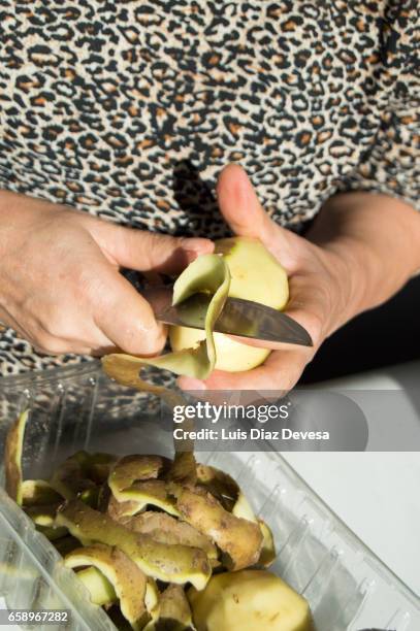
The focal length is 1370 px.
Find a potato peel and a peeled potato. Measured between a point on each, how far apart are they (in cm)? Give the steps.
Potato peel: pixel (136, 545), depth: about 71.5 cm
Peeled potato: pixel (249, 287), depth: about 76.9 cm
Offset across the image: about 14.9 cm
Depth offset = 76.9 - 71.5 = 5.4 cm
Distance = sqrt(offset across the image^2 + depth offset^2) = sqrt(14.9^2 + 5.4^2) = 15.8 cm
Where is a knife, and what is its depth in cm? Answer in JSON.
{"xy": [235, 319], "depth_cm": 73.5}
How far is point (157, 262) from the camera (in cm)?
79.6
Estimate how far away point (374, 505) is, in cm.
89.7
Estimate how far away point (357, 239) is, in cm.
92.9
